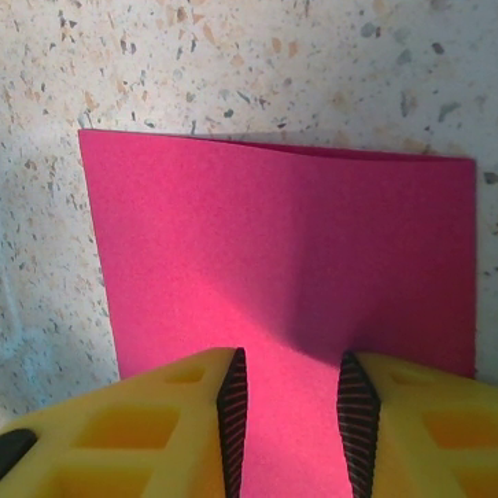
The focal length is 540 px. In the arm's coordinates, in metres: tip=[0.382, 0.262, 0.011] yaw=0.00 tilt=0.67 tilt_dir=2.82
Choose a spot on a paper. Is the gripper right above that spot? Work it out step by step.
Paper: pixel (290, 254)
Where the gripper would land: (314, 359)
Gap right in the picture ≈ -0.005 m
Gap up in the picture ≈ 0.020 m
Picture right, in the arm's axes = (cos(yaw), sin(yaw)) = (cos(0.00), sin(0.00)) = (1.000, 0.000)
Picture up, in the arm's axes = (-sin(yaw), cos(yaw)) = (0.000, 1.000)
Move = gap right × picture right + gap up × picture up = -0.005 × (1.000, 0.000) + 0.020 × (0.000, 1.000) = (-0.005, 0.020) m
Target = tip + move = (0.382, 0.262) + (-0.005, 0.020) = (0.377, 0.282) m
Distance to move = √((-0.005)² + 0.020²) = 0.021 m
Lined up (within 0.02 m)? 0.021 ≥ 0.02, so no
